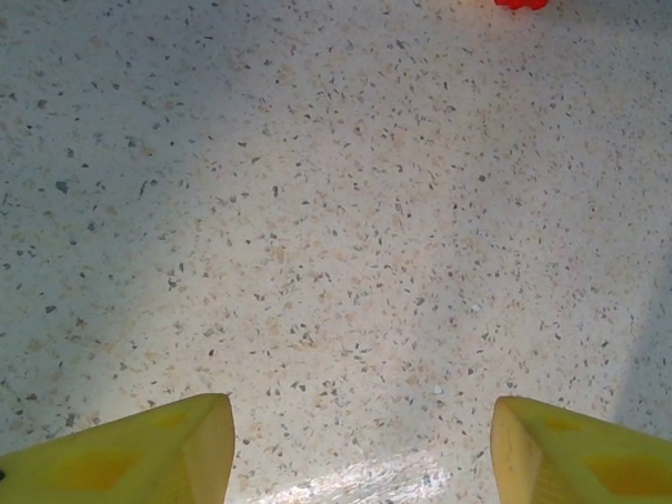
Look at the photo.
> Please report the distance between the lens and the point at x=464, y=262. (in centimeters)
Approximately 22.9 cm.
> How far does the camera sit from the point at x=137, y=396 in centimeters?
Maybe 16.8 cm.
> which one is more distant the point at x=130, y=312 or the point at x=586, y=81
My answer is the point at x=586, y=81.
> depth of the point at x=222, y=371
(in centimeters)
It's 18.0 cm away.
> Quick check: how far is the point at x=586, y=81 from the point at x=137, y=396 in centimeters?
Around 28.0 cm, point to point.
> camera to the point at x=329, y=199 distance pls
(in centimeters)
20.6 cm.
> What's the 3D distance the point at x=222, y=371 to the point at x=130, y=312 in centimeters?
Somewhere around 3.7 cm.
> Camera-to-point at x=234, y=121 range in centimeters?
I'd say 19.4 cm.
